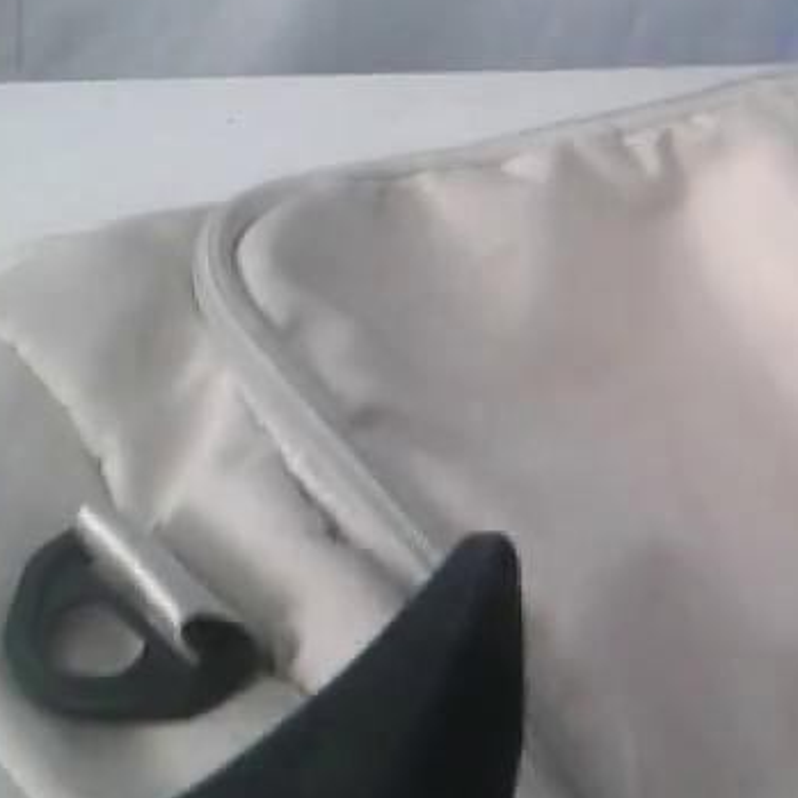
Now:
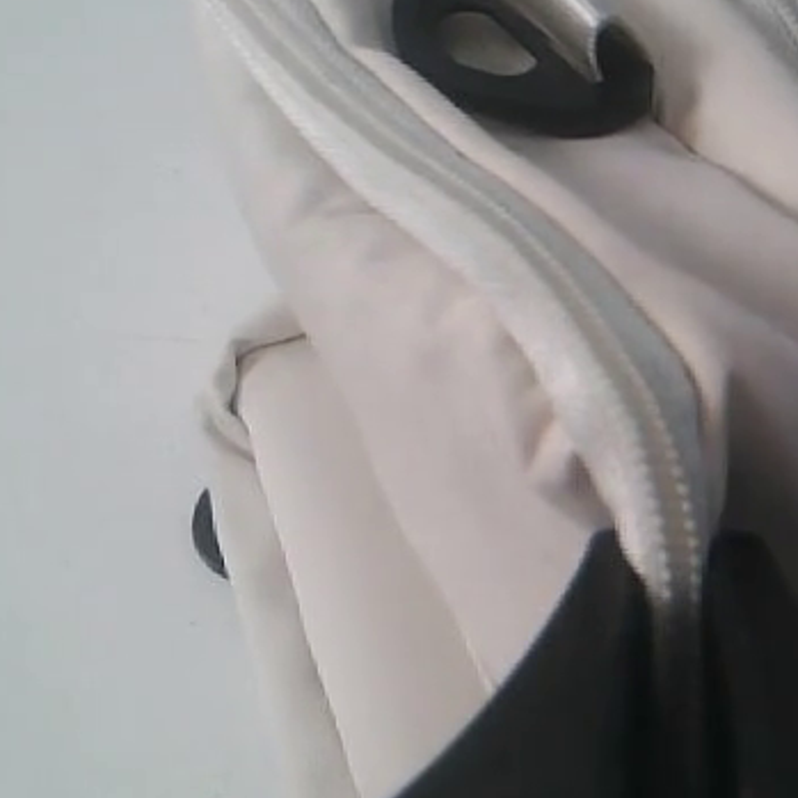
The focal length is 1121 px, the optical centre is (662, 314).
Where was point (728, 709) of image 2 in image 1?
on the gripper
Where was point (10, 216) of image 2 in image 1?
out of view
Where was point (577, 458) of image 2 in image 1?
out of view
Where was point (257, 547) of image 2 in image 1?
out of view
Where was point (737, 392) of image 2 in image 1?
out of view
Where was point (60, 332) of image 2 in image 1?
out of view
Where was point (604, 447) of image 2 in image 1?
out of view
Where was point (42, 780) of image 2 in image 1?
out of view
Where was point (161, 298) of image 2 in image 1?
out of view
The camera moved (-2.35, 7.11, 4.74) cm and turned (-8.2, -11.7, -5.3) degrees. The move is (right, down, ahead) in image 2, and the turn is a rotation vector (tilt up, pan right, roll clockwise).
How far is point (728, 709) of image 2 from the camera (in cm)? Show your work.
In image 1: it moves with the camera, so can't triangulate
Depth ≈ 8.6 cm
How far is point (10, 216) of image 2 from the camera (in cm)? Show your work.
In image 1: out of view, so can't triangulate
Depth ≈ 30.8 cm
